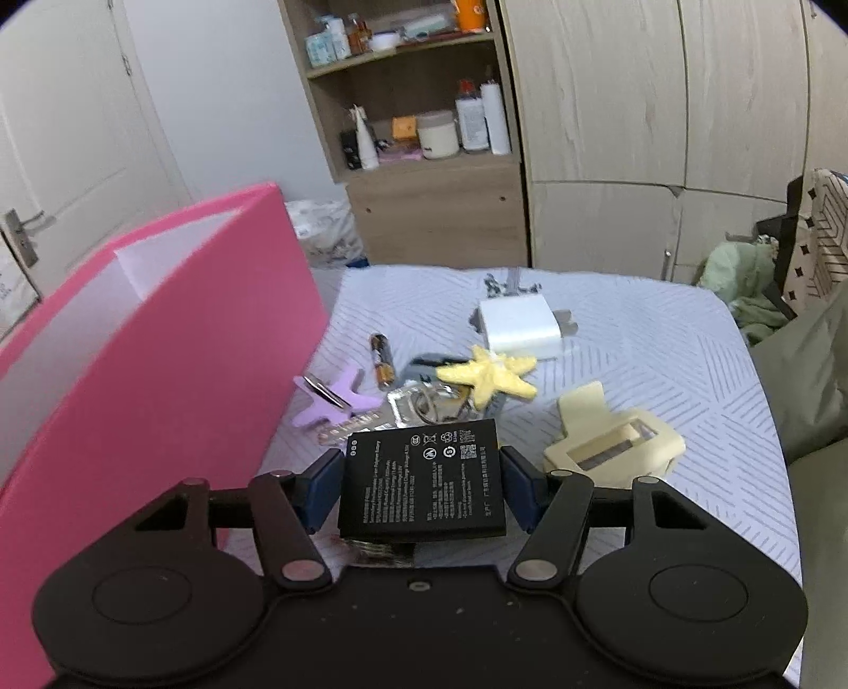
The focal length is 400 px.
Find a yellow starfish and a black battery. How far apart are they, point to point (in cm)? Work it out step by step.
Yellow starfish: pixel (493, 374), depth ≈ 18.4 cm
Black battery: pixel (428, 482), depth ≈ 11.9 cm
Offset in the image plane ≈ 4.5 cm
Depth offset = 18.4 − 11.9 = 6.5 cm
Total distance = √(offset in the image plane² + depth offset²) = √(4.5² + 6.5²) = 7.9 cm
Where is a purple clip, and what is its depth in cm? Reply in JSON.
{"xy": [319, 410], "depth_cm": 21.5}
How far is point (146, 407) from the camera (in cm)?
12.1
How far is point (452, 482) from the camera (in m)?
0.117
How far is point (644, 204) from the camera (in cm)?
75.4
